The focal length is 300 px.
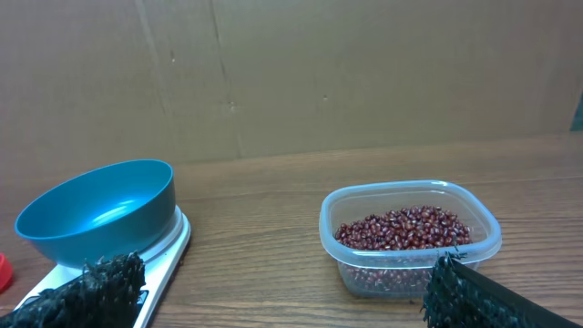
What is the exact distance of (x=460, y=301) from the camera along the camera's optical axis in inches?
3.13

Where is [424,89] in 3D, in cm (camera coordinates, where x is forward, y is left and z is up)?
(56.3, -26.0, 13.9)

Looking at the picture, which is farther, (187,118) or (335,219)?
(187,118)

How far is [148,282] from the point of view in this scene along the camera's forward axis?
31.9cm

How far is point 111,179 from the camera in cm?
42.0

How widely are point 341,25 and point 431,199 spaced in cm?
35.5

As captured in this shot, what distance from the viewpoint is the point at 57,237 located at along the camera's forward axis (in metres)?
0.276

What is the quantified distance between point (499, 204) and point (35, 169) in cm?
95.2

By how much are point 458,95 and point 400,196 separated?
1.118 ft

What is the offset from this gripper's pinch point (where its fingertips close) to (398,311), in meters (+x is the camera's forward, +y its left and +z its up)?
(0.181, -0.103, -0.104)

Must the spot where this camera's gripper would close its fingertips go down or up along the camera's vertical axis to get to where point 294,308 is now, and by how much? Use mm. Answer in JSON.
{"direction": "down", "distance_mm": 110}

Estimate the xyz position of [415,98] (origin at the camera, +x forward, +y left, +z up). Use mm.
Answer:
(571, -246, 124)

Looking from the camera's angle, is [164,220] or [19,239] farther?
[19,239]

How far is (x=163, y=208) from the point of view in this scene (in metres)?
0.343

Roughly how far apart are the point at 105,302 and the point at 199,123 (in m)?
0.583

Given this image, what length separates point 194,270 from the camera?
36.0cm

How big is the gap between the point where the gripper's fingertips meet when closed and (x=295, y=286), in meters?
0.244

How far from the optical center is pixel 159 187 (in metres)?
0.417

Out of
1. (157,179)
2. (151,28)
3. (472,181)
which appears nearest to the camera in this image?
(157,179)

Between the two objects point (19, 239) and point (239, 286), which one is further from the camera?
point (19, 239)

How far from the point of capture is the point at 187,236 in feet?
1.285

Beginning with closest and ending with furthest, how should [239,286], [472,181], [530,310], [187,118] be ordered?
[530,310], [239,286], [472,181], [187,118]

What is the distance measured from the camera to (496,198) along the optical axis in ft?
1.348

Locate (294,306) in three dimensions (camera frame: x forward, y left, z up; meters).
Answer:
(0.295, -0.006, -0.144)

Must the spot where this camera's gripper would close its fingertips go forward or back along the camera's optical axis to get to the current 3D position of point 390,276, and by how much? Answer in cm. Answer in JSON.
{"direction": "forward", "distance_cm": 16.4}

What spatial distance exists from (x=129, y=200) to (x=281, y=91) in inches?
13.12

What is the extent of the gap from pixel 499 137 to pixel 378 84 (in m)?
0.268
